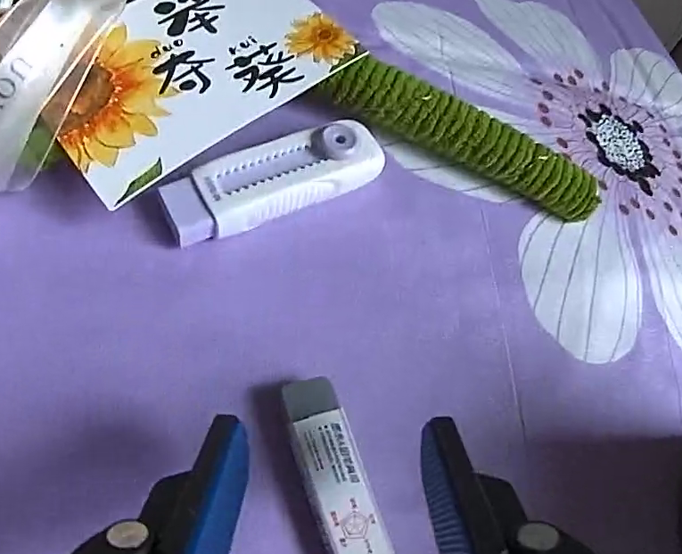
The difference in camera distance, the surface at (428, 17) minus the surface at (365, 464), is 11 cm.
The difference in camera distance, the surface at (331, 96) minus the surface at (125, 28), is 3 cm.
The difference in camera distance, the surface at (373, 109) minus the surface at (18, 377), is 6 cm.
